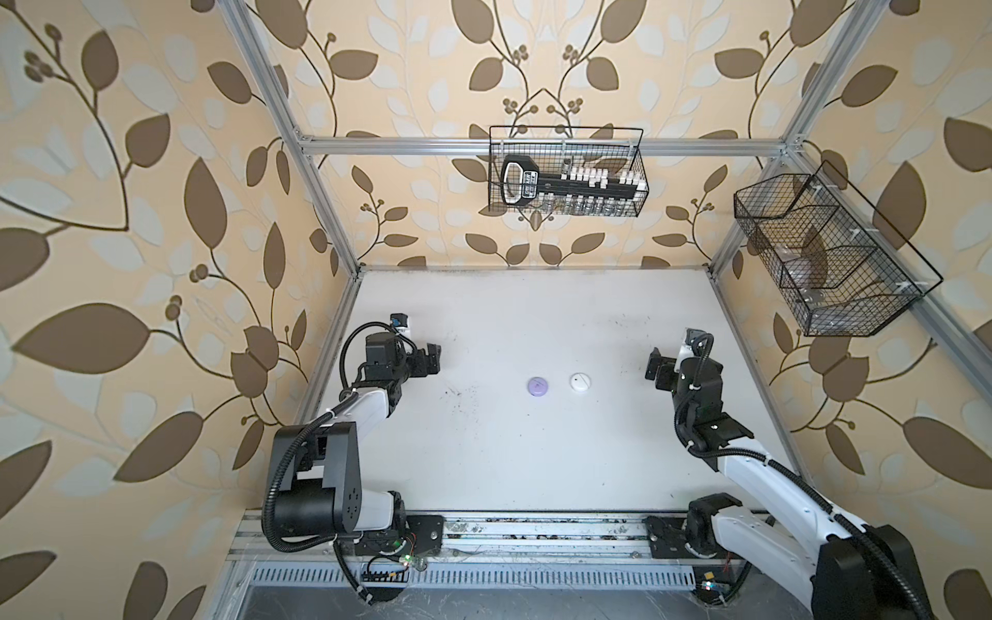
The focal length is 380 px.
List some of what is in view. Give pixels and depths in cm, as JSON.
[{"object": "purple earbud charging case", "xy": [537, 386], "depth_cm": 94.3}, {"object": "white earbud charging case", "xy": [580, 382], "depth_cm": 95.5}]
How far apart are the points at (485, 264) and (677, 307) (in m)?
0.612
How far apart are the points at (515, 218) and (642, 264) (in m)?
0.452
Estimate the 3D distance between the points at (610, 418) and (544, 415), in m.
0.159
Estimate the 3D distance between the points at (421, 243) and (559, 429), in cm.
68.9
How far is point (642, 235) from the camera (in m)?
1.165
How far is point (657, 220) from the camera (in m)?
1.121
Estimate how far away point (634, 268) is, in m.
1.256
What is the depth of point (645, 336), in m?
1.063
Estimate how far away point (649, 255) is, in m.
1.227
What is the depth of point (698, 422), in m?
0.645
